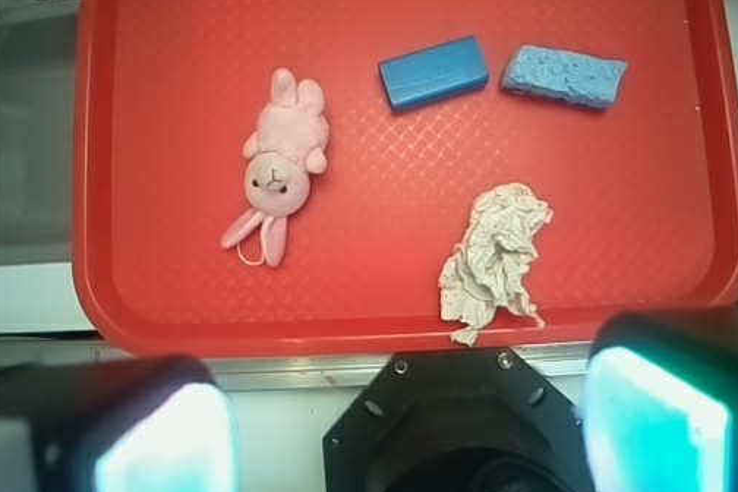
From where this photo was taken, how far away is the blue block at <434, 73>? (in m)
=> 0.292 m
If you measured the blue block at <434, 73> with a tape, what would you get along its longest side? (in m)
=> 0.062 m
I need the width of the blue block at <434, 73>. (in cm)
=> 3.2 cm
